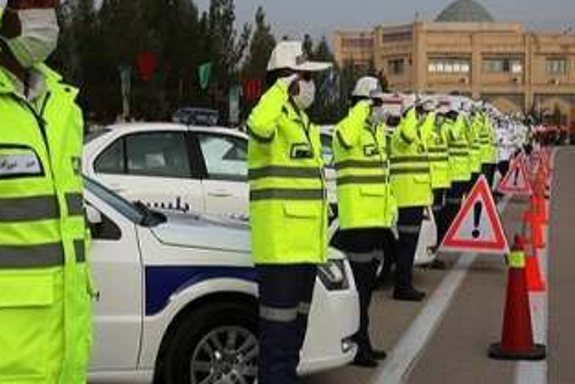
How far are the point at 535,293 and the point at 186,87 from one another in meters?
23.9

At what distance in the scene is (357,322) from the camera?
6.35m

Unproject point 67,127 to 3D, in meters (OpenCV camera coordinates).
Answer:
(-0.55, -0.16, 2.73)

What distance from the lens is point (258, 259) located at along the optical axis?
17.5 feet

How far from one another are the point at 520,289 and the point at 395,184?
2.43 meters

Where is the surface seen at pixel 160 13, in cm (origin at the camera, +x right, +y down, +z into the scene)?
(-371, -522, 3170)

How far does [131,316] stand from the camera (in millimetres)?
5663

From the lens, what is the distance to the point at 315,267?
17.7 feet

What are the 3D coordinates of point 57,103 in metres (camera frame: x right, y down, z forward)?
(-0.58, -0.22, 2.74)

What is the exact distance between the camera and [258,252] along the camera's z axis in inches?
210

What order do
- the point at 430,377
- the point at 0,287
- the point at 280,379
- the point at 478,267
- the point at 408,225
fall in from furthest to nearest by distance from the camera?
the point at 478,267, the point at 408,225, the point at 430,377, the point at 280,379, the point at 0,287

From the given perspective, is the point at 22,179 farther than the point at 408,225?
No

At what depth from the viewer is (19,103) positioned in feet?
8.52

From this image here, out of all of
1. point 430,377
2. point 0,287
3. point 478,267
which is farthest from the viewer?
point 478,267

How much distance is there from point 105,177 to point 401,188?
2.68 meters

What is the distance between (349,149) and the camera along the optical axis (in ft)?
25.3

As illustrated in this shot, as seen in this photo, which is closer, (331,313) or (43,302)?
(43,302)

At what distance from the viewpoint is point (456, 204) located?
1491 centimetres

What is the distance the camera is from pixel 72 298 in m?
2.66

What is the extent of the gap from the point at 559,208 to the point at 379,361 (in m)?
13.8

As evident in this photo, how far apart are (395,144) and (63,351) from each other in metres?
7.61

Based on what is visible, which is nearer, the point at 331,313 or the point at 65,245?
the point at 65,245

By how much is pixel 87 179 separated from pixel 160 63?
83.5ft
